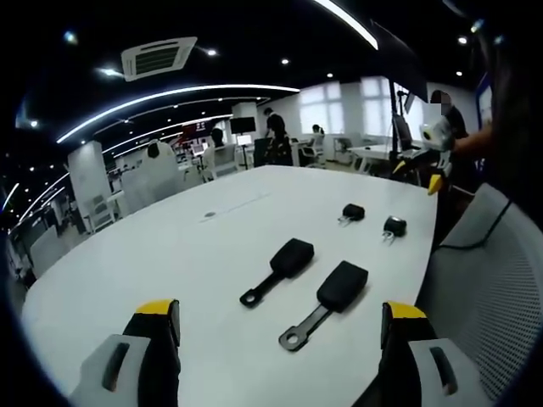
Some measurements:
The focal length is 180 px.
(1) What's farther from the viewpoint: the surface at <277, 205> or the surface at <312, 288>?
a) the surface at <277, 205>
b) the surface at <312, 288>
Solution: a
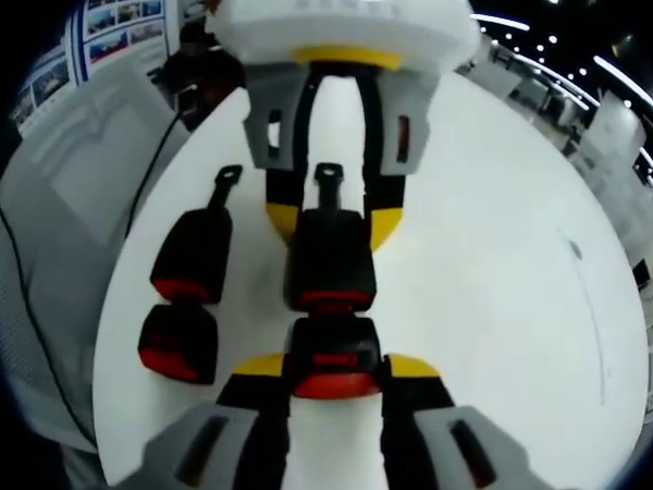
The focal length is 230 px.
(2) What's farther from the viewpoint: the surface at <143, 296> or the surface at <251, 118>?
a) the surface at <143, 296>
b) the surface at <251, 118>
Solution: a
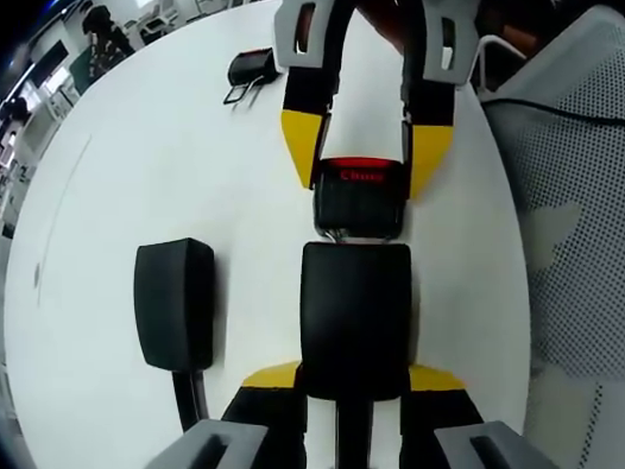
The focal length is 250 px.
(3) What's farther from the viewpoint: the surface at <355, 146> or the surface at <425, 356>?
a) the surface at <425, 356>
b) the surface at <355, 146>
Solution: b
